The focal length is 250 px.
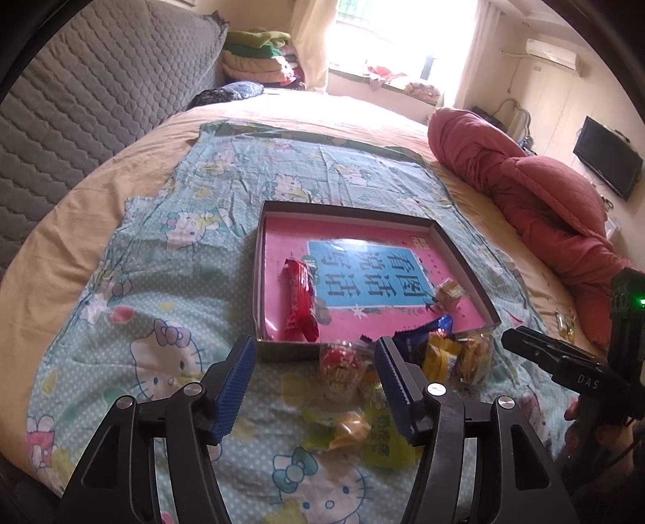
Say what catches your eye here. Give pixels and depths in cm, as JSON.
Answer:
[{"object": "cat-print cloth", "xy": [169, 306], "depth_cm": 22.6}]

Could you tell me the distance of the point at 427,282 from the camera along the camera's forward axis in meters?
0.331

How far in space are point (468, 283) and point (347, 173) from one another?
35.5cm

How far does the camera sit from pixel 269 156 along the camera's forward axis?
51.0 centimetres

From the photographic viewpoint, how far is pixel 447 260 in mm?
371

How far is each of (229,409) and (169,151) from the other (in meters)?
0.598

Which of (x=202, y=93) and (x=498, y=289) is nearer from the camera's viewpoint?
(x=498, y=289)

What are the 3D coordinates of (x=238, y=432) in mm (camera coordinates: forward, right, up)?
(159, -62, -122)

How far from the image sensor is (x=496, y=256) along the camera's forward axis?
43.5 cm

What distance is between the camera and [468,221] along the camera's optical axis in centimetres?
52.6

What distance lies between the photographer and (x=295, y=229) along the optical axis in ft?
1.147

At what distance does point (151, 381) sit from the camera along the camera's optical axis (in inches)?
6.64

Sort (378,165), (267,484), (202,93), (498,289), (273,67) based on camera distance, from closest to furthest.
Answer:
(267,484), (498,289), (378,165), (202,93), (273,67)

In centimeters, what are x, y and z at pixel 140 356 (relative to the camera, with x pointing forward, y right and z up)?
(17.5, -16.1, -7.3)

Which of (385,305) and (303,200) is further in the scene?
(303,200)

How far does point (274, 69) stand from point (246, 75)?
199 mm

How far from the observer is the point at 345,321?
259 mm

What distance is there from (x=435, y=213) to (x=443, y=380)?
1.430 feet
